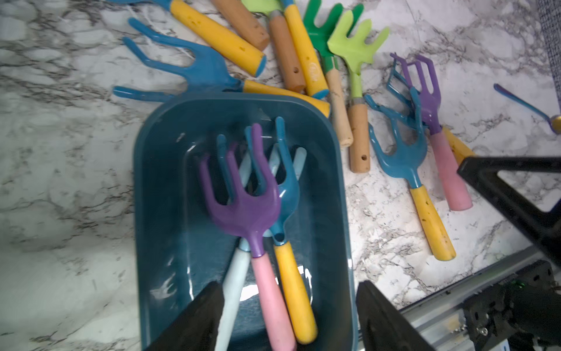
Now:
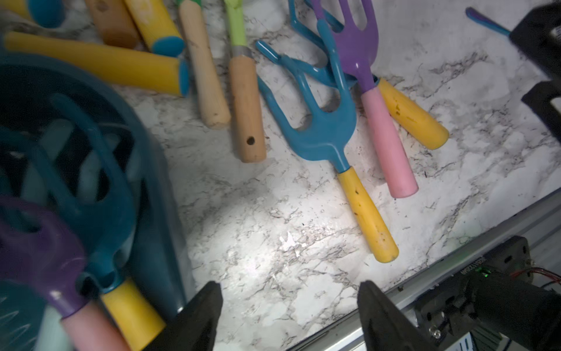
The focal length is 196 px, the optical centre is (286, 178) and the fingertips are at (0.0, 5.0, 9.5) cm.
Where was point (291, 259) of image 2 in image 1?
[375, 249]
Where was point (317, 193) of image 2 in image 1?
[395, 201]
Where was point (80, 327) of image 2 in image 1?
[262, 266]
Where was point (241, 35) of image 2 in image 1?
[359, 90]
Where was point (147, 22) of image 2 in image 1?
[316, 80]
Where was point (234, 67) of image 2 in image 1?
[356, 110]
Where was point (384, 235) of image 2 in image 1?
[446, 238]
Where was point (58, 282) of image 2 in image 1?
[260, 232]
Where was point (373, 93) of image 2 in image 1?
[440, 135]
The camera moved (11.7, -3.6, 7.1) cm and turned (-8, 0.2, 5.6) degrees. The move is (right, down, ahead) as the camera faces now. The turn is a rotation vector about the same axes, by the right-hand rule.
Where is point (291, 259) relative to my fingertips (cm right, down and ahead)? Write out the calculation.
Same point in image 1: (375, 249)
Lens distortion: small
Corrected for the turn = (375, 249) rotated by (8, -0.2, -5.6) degrees = (376, 211)
Disparity in x = 376 − 291 = 85 px
Pixels from centre = 376 − 286 = 90 px
Depth = (focal length × move right − pixels from centre × move ahead) / disparity = (196 × 11.7 − 90 × 7.1) / 85 = (2293.2 − 639) / 85 = 1654.2 / 85 = 19.5 cm
Right of the camera ≈ 0.5 cm
Down from the camera ≈ 7.5 cm
From the fingertips = (right, down, depth) − fingertips = (0.5, 7.5, 19.5) − (0.0, 5.0, 9.5) = (0.5, 2.5, 10.0) cm
Would closing now pinch that exact spot? no
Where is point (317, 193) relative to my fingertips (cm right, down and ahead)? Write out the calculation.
Same point in image 1: (395, 201)
Lens distortion: small
Corrected for the turn = (395, 201) rotated by (8, -0.2, -5.6) degrees = (394, 163)
Disparity in x = 394 − 317 = 77 px
Pixels from centre = 394 − 286 = 108 px
Depth = (focal length × move right − pixels from centre × move ahead) / disparity = (196 × 11.7 − 108 × 7.1) / 77 = (2293.2 − 766.8) / 77 = 1526.4 / 77 = 19.8 cm
Right of the camera ≈ 3.2 cm
Down from the camera ≈ 1.3 cm
From the fingertips = (right, down, depth) − fingertips = (3.2, 1.3, 19.8) − (0.0, 5.0, 9.5) = (3.2, -3.7, 10.3) cm
Would closing now pinch that exact spot? no
